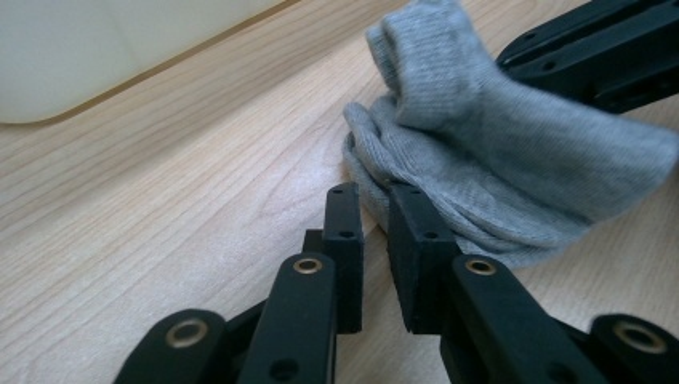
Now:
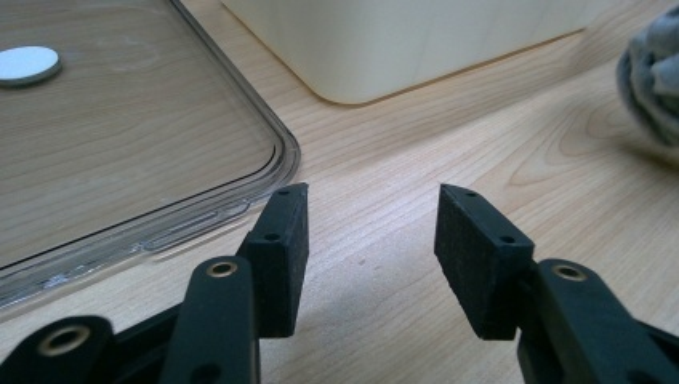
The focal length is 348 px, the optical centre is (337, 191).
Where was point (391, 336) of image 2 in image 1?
out of view
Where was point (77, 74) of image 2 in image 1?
out of view
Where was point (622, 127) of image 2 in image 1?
hidden
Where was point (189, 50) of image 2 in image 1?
out of view
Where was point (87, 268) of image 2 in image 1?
out of view
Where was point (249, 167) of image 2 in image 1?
out of view
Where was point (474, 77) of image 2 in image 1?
[256, 36]
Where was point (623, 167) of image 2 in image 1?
hidden
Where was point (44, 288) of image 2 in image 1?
out of view
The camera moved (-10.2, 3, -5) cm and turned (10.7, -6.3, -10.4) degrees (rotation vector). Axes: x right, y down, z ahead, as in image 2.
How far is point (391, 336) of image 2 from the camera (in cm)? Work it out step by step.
Match in image 1: out of view, so can't triangulate
Depth ≈ 11.7 cm
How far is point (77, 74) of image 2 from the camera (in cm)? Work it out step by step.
Match in image 1: out of view, so can't triangulate
Depth ≈ 19.7 cm
